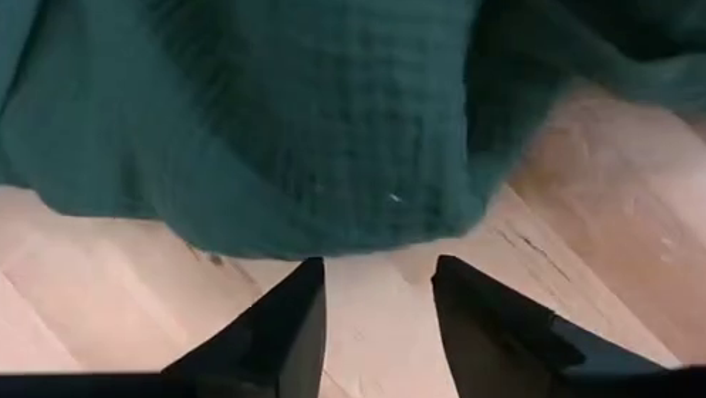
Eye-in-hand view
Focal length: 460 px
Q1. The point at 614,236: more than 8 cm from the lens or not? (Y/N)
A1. Y

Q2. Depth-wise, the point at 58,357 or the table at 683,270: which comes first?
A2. table at 683,270

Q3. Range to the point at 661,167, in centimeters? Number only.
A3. 12.9

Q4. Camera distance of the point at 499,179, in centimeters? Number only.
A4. 13.3

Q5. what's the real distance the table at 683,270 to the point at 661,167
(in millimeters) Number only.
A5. 30

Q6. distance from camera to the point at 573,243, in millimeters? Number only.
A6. 137

